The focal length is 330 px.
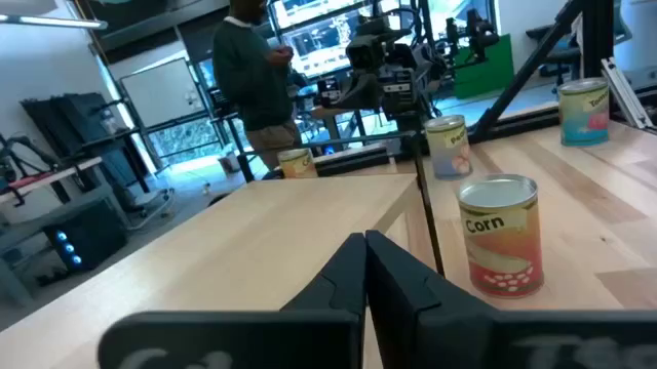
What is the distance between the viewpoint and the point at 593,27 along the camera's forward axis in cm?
60.5

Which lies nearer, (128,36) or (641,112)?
(641,112)

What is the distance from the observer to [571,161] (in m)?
0.518

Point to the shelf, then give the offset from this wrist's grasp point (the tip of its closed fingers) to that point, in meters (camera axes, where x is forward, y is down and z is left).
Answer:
(258, 236), offset (0.126, 0.015, 0.062)

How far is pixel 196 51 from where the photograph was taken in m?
4.864

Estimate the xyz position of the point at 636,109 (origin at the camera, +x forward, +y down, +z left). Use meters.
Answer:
(0.579, -0.139, -0.536)

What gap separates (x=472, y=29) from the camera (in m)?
1.860

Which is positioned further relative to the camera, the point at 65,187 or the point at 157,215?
the point at 157,215

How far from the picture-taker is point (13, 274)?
270.6 cm

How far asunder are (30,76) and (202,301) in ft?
16.829

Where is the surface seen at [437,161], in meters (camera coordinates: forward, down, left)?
(0.578, -0.046, -0.184)

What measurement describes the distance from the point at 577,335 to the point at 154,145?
5.814m

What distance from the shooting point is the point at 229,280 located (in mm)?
192

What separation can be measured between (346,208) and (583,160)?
47.1 centimetres

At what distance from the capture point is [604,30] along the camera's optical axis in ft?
1.980

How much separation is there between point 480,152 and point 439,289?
2.177ft

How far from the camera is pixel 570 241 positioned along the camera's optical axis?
355 millimetres

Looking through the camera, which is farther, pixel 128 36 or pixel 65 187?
pixel 128 36

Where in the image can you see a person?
(252, 76)
